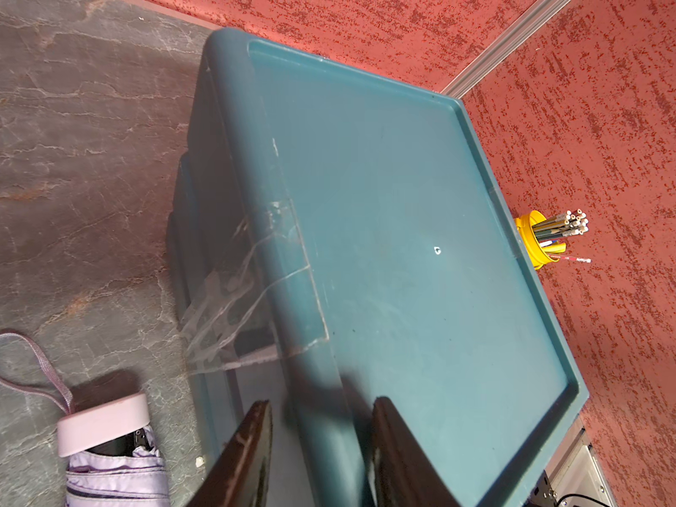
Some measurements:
> Tell me the distance between the spot at pixel (19, 372) and the spot at pixel (615, 396). (Unit: millimeters)
888
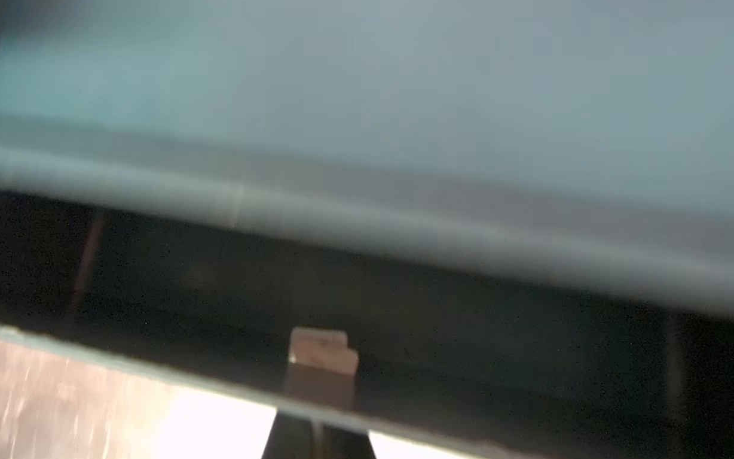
> Tell me the distance between the spot at pixel (364, 409) and the spot at pixel (5, 115). (Unit: millimeters)
89
